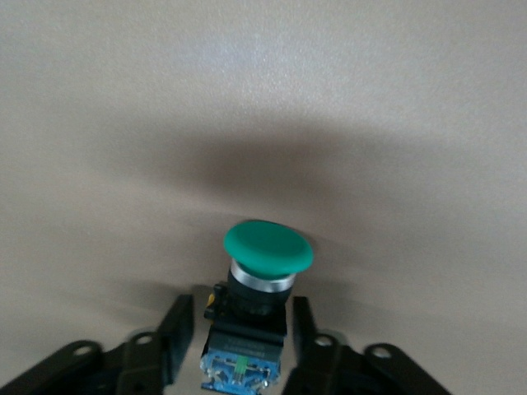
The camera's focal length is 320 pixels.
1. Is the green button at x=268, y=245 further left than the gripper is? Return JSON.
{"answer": false}
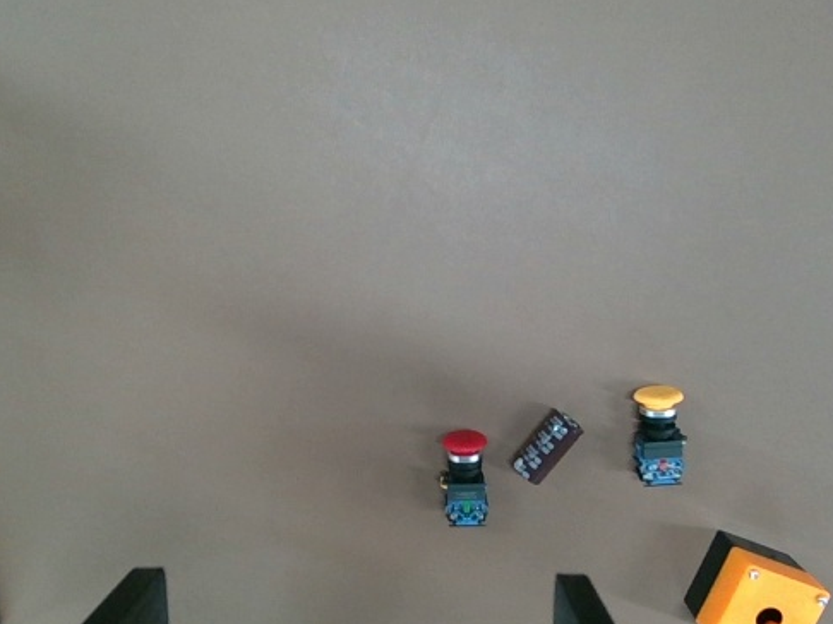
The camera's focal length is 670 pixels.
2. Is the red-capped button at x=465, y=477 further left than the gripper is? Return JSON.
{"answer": false}
